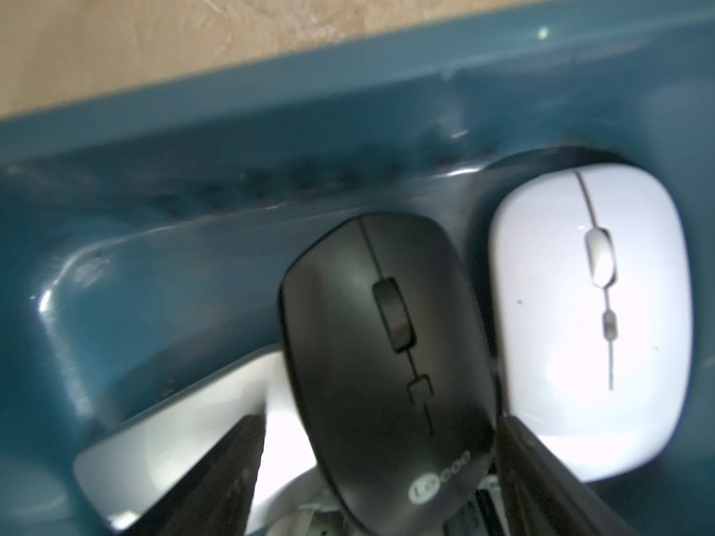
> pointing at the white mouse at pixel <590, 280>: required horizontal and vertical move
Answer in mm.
right: 58, then up: 46
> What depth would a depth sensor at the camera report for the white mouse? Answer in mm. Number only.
83
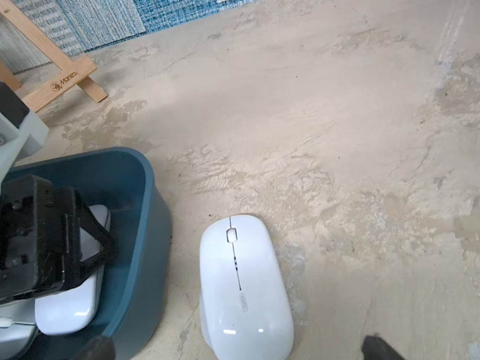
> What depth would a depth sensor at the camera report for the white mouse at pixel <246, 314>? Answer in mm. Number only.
183
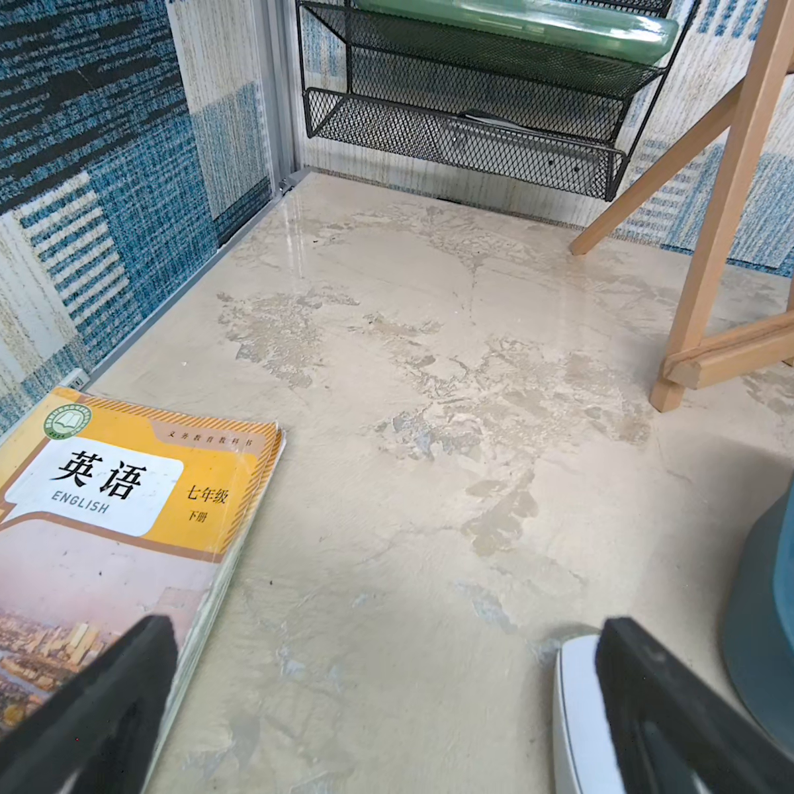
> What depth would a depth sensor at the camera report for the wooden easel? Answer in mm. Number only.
307
